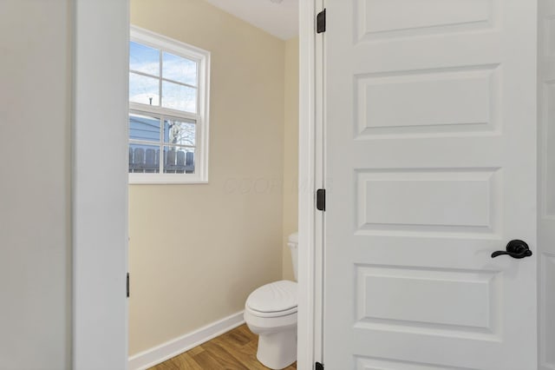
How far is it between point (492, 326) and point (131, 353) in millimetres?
1911

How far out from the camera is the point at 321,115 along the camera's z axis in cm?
130

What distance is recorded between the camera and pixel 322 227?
1.29 meters

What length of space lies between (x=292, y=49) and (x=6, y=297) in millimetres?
2704

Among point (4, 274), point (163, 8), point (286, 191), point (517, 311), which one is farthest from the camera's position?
point (286, 191)

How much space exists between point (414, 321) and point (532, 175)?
67cm

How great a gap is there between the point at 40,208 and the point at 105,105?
23 cm

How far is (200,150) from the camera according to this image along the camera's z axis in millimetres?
2188

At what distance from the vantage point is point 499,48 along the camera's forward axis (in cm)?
105

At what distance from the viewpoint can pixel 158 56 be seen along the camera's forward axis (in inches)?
77.1

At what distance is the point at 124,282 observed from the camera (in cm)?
62

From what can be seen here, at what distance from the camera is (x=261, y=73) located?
2.55 metres

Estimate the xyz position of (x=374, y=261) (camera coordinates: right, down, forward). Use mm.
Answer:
(387, 307, 1165)

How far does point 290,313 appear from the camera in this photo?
5.90ft

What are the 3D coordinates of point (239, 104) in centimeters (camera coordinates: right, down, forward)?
(-31, -66, 239)

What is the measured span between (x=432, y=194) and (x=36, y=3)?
48.7 inches

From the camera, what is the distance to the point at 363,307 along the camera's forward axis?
1181 millimetres

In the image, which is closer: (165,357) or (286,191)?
(165,357)

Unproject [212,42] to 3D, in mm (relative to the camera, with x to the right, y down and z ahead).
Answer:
(-483, -1067, 2180)

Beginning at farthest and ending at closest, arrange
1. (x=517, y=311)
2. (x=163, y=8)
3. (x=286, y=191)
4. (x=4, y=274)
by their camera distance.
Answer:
(x=286, y=191) → (x=163, y=8) → (x=517, y=311) → (x=4, y=274)

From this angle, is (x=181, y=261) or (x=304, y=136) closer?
(x=304, y=136)

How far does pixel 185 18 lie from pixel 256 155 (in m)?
1.12
